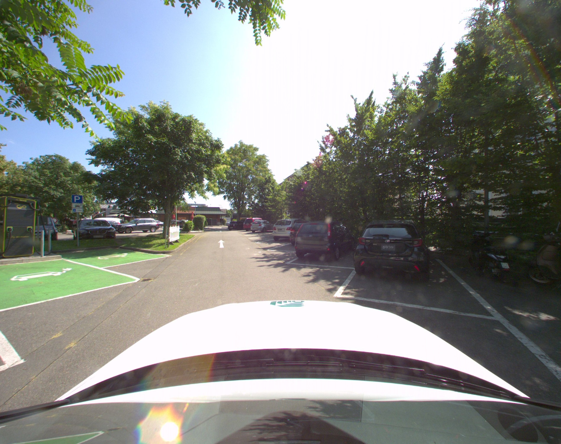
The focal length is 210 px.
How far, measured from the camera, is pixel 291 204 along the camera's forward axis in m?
19.8

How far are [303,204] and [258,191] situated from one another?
67.4 feet

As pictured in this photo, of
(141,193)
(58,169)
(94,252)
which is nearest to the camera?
(94,252)

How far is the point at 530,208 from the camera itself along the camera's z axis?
527cm

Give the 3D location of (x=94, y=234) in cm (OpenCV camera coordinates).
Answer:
(-1174, 85, 1298)

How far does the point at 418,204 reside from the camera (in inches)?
338

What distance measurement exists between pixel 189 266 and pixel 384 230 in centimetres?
659

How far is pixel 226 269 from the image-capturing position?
6.81 meters

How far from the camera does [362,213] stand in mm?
13011

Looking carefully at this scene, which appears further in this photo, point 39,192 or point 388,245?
point 39,192

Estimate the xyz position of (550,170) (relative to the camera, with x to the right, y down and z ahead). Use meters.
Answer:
(6.54, -1.22, 5.15)

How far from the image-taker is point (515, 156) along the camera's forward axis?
5866mm

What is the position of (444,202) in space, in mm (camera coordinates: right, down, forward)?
(5441, -610, 7141)

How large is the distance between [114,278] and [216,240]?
10874mm

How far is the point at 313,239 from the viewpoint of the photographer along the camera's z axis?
7.79 meters

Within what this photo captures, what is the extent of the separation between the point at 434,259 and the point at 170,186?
15387 mm

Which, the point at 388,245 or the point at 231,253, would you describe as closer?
the point at 388,245

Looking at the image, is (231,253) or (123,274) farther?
(231,253)

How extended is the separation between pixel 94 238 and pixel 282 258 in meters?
12.5

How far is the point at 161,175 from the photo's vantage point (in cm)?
1229

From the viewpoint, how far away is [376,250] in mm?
5256

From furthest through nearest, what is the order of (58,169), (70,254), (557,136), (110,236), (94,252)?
(58,169) > (110,236) > (94,252) > (70,254) > (557,136)

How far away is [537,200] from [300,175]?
12811 millimetres
